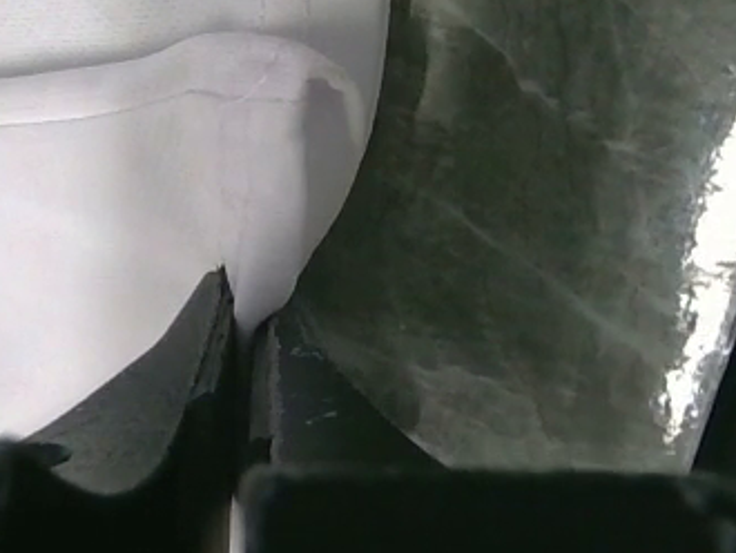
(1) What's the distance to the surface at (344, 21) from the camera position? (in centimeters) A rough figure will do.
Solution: 14cm
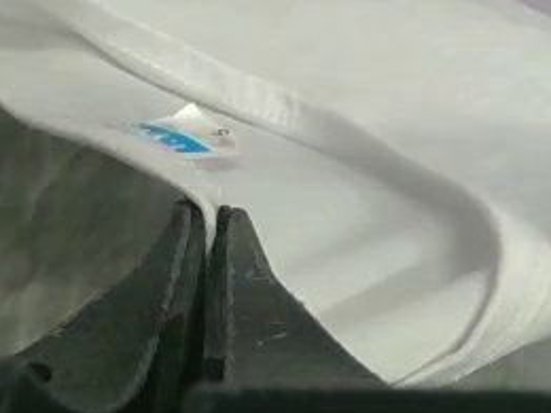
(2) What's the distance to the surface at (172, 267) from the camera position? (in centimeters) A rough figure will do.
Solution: 11cm
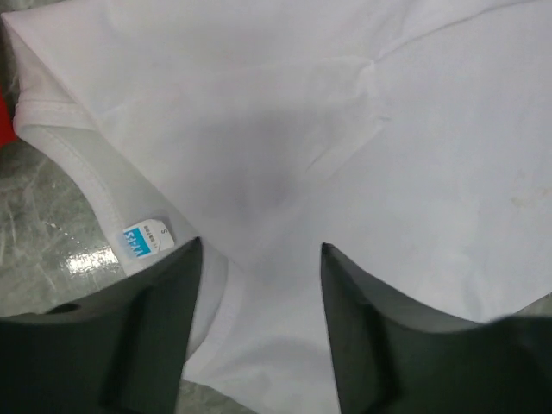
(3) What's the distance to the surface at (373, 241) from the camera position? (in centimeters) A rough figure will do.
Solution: 28cm
